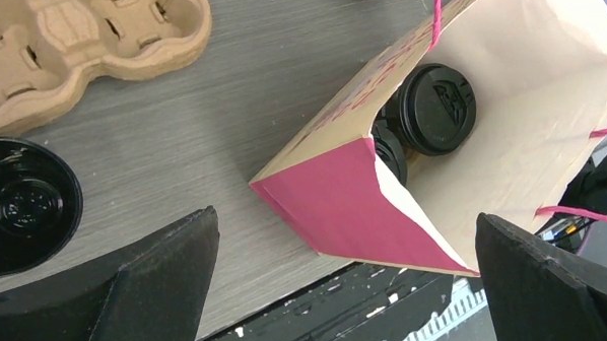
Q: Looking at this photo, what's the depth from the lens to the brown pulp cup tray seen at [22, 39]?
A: ~347mm
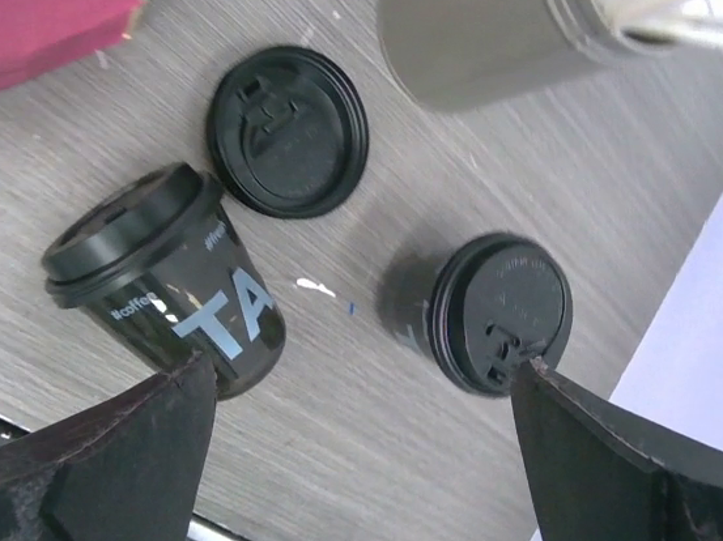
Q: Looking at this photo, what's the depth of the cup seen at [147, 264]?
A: ~217mm
